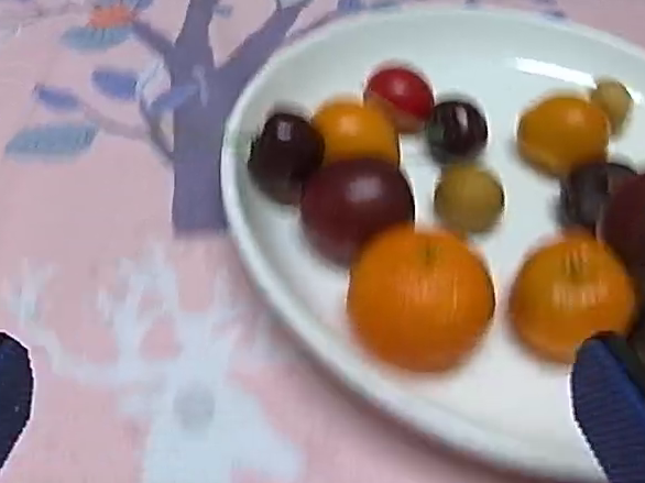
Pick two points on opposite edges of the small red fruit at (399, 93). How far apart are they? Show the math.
Actual size ~ 3.1 cm
Opposite edges: (374, 72), (427, 118)
Size in pixels = sqrt((427 - 374)**2 + (118 - 72)**2) = 70 px
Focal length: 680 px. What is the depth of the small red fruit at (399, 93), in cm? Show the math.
Depth = focal length * actual size / size in pixels = 680 * 3.1 / 70 = 30.1 cm
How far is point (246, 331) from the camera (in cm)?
22.2
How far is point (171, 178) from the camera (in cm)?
27.8
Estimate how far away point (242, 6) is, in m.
0.397
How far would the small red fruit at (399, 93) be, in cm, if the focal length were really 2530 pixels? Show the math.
Depth = focal length * actual size / size in pixels = 2530 * 3.1 / 70 = 112.0 cm
